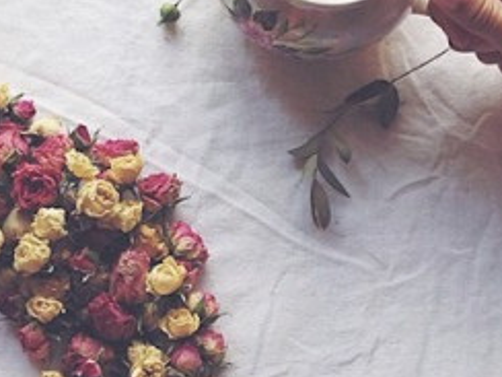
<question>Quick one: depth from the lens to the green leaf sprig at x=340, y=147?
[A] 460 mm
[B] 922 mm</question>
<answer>B</answer>
